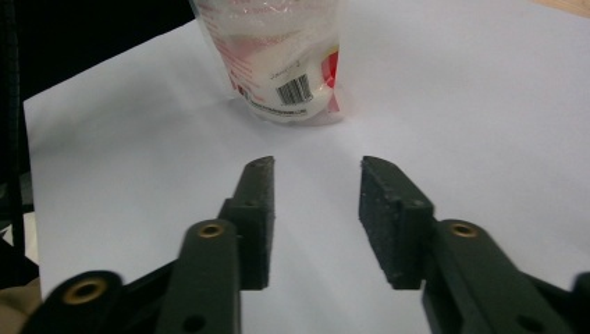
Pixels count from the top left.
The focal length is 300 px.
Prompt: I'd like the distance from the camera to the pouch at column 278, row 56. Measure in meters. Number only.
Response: 0.205

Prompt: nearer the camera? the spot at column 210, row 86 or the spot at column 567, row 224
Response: spot at column 567, row 224

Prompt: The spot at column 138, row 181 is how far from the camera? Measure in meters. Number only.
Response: 0.265

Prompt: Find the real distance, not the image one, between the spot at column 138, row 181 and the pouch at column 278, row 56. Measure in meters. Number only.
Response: 0.166

